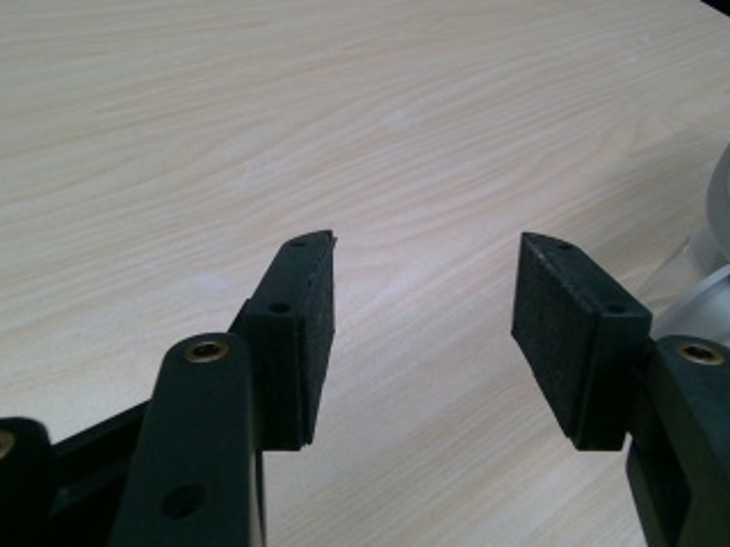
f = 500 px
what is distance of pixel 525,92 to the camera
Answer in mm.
369 mm
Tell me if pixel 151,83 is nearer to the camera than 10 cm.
no
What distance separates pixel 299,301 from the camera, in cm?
8.3 cm
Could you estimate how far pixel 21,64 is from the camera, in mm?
326 mm
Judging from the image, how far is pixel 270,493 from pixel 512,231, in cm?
18.6 cm
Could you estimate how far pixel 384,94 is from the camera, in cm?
34.7 cm
